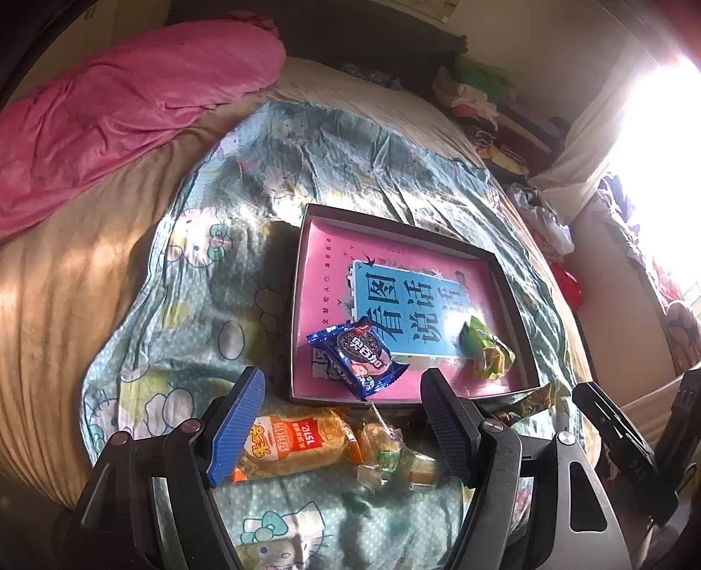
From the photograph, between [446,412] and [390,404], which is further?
[390,404]

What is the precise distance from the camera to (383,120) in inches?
28.20

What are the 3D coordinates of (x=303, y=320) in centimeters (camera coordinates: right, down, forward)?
(-3.9, 1.9, 25.7)

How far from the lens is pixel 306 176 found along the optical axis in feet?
1.251

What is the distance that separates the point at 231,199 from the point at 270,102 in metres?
0.336

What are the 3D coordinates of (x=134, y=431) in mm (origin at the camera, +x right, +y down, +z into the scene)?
(-169, 105, 150)

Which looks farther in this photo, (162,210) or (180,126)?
(180,126)

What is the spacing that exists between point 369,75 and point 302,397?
1.782 meters

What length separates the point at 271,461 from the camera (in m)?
0.160

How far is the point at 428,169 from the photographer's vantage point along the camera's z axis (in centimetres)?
52.9

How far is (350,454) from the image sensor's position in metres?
0.183

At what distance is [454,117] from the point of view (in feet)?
4.133

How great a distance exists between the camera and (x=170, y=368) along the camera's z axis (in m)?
0.179

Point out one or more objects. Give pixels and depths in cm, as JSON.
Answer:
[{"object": "orange cake packet", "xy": [293, 443], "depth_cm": 16.9}, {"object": "blue Oreo packet", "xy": [357, 358], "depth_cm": 22.8}]

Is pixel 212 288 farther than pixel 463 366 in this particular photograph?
No

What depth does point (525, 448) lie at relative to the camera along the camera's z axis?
0.061 metres

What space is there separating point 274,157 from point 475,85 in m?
1.586
